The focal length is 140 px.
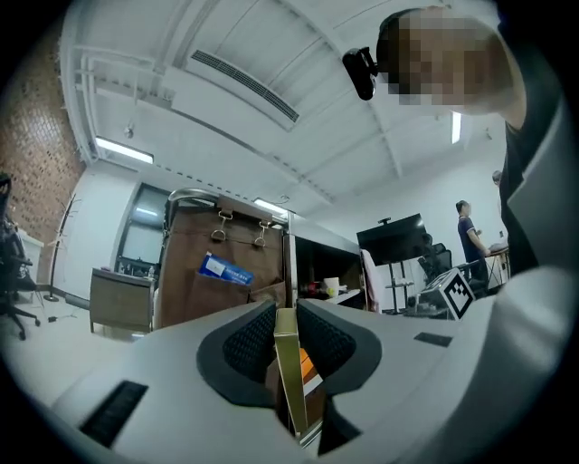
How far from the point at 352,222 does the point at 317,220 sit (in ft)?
3.408

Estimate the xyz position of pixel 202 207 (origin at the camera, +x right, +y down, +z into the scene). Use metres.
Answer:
(-0.197, -0.050, 0.279)

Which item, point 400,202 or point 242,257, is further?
point 400,202

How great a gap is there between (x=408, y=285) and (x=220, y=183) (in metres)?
4.383

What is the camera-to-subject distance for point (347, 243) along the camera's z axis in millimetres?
781

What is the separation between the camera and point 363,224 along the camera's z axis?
10.116ft

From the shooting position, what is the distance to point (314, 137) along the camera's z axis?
2.030m

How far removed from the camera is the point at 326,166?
266.8 centimetres

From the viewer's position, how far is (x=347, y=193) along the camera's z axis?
3.561m

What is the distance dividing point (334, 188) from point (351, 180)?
49.3 cm

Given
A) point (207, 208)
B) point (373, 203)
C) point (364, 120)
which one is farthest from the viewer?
point (373, 203)

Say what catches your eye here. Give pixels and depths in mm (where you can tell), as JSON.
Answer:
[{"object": "gold box", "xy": [290, 368]}, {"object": "organizer", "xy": [195, 291], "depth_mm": 203}]

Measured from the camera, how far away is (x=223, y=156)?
208.5 centimetres

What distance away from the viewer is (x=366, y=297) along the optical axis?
2.861 feet

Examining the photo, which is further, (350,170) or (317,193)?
(317,193)

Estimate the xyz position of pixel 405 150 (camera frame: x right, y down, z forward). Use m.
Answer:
(2.381, -1.611, 2.030)

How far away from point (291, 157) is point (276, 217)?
96.93 inches

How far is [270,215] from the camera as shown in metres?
0.374
